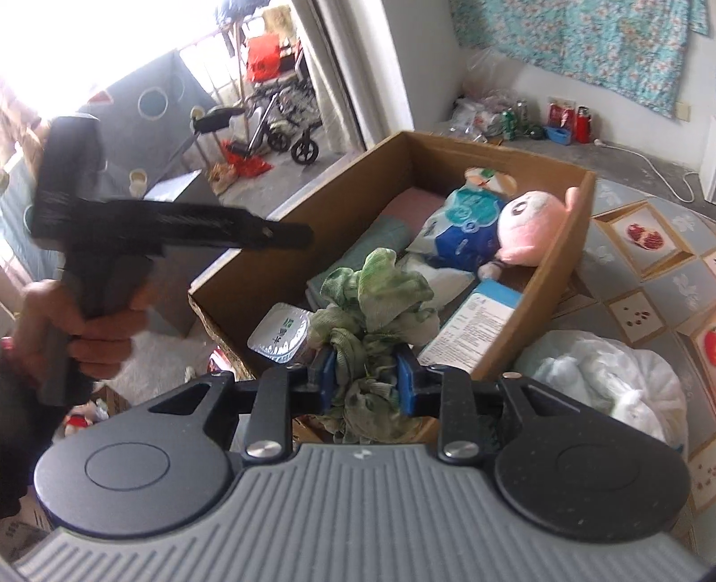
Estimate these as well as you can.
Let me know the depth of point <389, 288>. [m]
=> Around 0.128 m.
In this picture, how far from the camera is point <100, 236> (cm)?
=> Around 12.8 cm.
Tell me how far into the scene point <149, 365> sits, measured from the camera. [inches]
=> Around 43.8 in.
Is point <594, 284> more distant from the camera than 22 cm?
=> Yes.
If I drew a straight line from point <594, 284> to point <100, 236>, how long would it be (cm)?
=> Around 46.9 cm.
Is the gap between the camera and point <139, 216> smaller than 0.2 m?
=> Yes.
